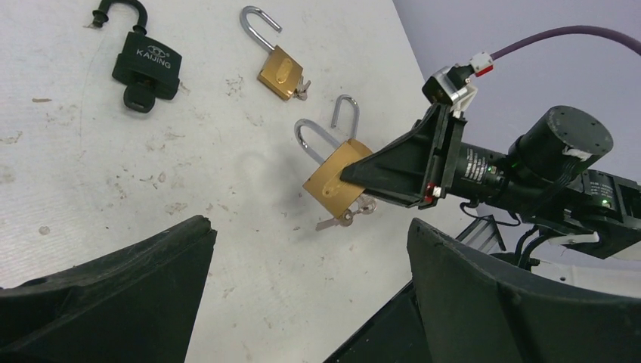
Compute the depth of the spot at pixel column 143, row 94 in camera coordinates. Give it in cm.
30.9 cm
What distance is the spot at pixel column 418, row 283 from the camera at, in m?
0.130 m
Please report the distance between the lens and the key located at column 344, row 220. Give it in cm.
33.8 cm
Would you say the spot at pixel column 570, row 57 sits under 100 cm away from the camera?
yes
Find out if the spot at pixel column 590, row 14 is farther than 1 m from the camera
no
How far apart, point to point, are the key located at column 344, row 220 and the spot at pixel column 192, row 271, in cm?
22.7 cm
